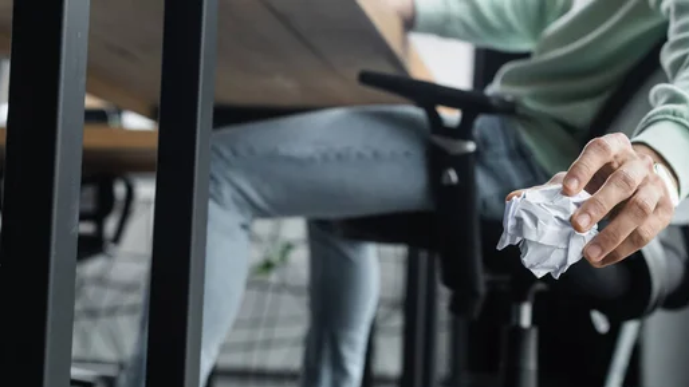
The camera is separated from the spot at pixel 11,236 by 1.3 m.
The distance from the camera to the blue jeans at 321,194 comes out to 1.9 m.
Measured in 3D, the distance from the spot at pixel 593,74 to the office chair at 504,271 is 0.3 m.
